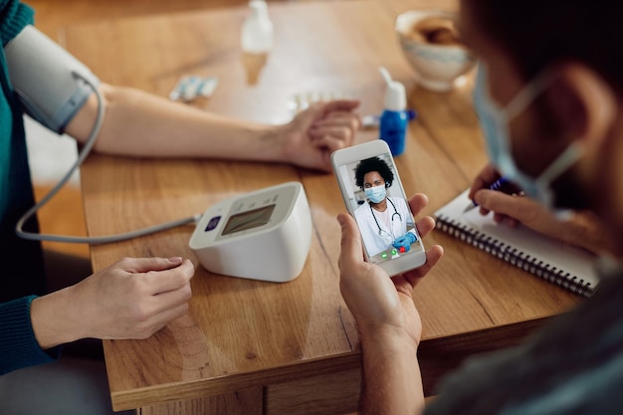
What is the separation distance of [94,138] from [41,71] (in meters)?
0.14

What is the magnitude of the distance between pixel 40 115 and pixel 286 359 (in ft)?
2.15

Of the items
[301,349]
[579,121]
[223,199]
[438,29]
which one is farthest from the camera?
[438,29]

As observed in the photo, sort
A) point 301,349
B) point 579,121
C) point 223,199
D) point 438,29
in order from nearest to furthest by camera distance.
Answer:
point 579,121 < point 301,349 < point 223,199 < point 438,29

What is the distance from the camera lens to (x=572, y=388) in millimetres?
502

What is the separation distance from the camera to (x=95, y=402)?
109 centimetres

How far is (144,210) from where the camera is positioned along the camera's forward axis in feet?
3.69

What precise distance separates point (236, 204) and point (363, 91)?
0.46m

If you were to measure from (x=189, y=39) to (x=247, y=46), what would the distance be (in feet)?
0.50

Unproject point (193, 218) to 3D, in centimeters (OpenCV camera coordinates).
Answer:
(-18, 2, 108)

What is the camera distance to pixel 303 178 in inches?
47.1

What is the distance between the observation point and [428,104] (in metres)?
1.38

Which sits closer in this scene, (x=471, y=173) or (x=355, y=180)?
(x=355, y=180)

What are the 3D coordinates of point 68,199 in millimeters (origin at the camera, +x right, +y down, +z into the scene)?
(-803, -26, 2357)

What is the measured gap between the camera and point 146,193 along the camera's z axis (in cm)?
117

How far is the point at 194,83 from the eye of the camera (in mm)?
1396

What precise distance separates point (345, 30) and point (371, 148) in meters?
0.70

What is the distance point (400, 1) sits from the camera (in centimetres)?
172

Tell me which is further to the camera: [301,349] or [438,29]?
[438,29]

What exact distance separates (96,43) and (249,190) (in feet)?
2.09

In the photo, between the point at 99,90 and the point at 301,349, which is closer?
the point at 301,349

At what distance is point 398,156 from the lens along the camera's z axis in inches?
48.6

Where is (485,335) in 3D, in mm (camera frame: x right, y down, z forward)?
(228, 168, 937)
